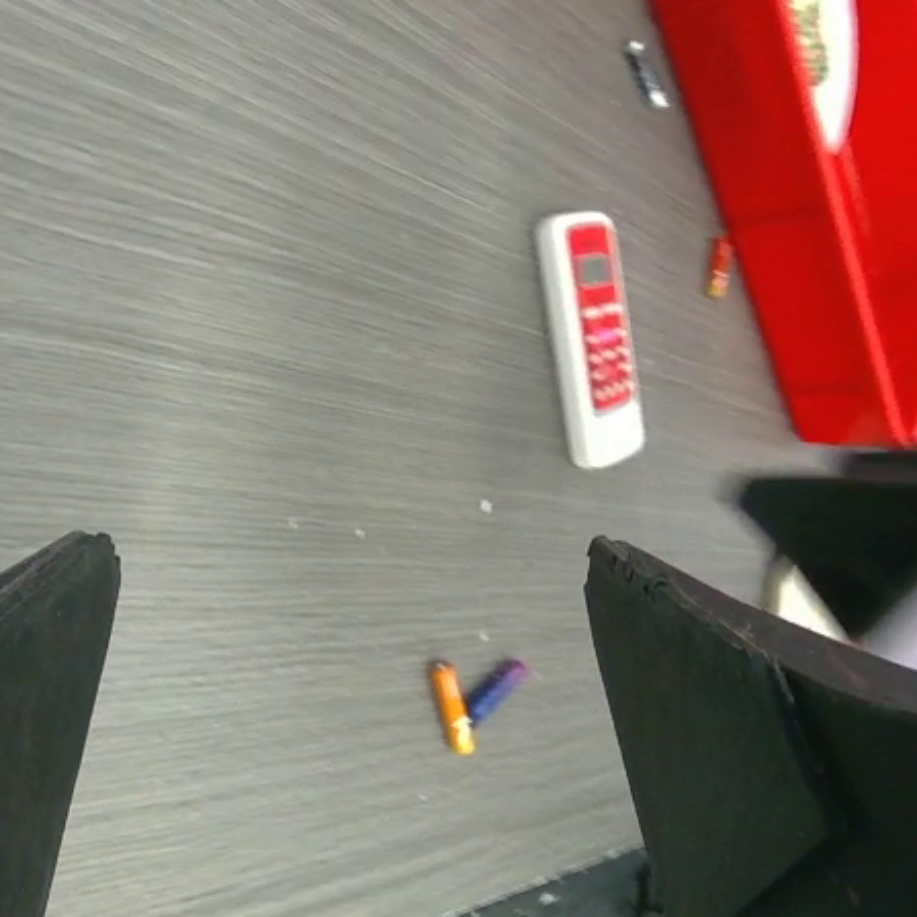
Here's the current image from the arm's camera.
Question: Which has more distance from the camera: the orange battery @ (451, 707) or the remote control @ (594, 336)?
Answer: The remote control

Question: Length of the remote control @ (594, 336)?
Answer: 13.5 centimeters

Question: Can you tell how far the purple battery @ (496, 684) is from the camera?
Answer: 37.7 centimeters

